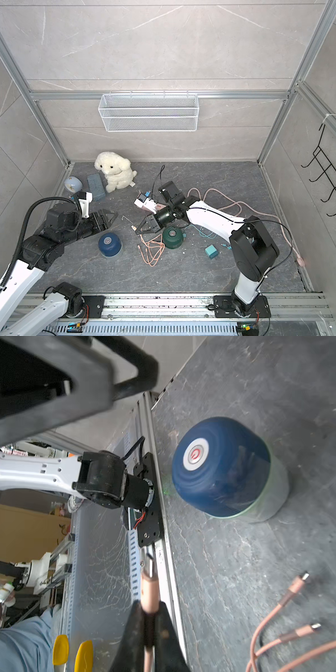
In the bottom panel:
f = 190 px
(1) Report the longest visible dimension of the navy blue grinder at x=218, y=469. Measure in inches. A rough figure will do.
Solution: 5in
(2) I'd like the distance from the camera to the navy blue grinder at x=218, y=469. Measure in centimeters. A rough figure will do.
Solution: 16cm
